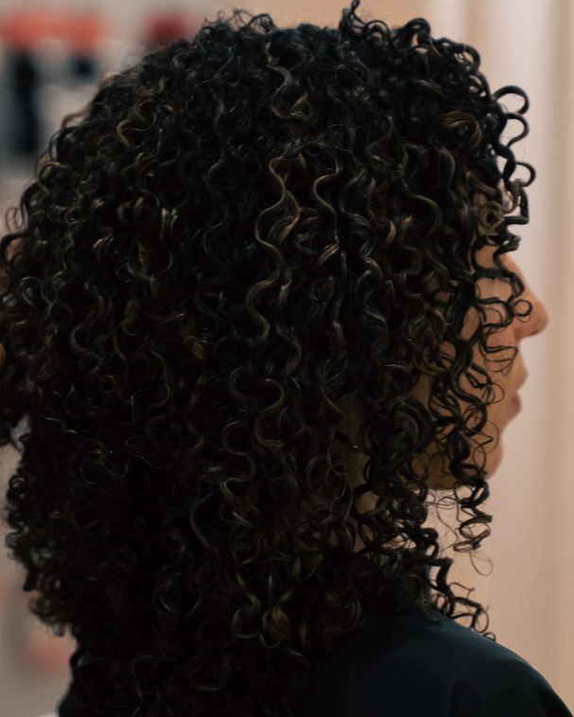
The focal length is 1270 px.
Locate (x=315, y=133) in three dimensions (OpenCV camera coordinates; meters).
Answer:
(0.02, -0.17, 0.97)

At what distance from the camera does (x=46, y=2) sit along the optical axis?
397 centimetres

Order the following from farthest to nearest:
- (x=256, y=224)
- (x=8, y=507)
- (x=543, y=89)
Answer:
(x=543, y=89) > (x=8, y=507) > (x=256, y=224)

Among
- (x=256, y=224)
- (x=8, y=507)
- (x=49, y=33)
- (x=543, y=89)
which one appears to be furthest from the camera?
(x=49, y=33)

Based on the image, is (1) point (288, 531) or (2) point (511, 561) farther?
(2) point (511, 561)

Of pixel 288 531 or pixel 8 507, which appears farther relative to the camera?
pixel 8 507

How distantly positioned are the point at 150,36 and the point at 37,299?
121 inches

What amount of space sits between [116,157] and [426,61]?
0.84ft

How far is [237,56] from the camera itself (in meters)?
1.01

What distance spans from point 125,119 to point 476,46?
1.04 m

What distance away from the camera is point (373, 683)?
3.08 ft

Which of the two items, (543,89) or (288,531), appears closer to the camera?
(288,531)

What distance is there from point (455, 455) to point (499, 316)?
0.42 feet

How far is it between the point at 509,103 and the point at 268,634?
3.90 ft

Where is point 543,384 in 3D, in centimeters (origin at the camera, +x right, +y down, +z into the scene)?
(38, 4, 193)

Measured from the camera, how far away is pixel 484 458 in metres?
1.08

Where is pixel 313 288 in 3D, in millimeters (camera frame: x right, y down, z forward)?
(19, -50, 934)

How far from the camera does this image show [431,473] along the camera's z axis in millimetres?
1087

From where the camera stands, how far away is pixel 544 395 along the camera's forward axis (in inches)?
76.2

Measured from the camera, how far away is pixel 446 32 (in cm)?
197

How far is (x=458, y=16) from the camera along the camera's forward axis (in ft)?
6.50

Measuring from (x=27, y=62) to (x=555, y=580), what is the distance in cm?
249

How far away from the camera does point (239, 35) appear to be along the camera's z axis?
1.04 meters
